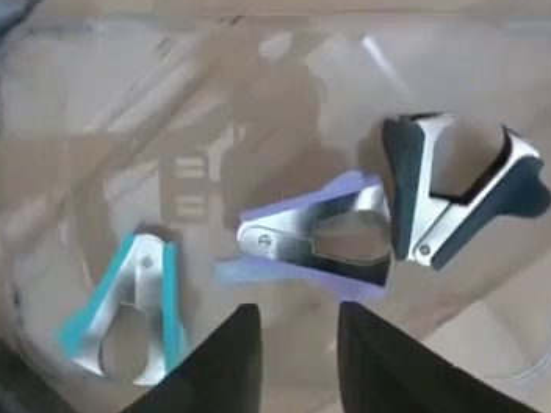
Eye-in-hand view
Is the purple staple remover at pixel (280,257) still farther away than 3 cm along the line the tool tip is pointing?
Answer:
yes
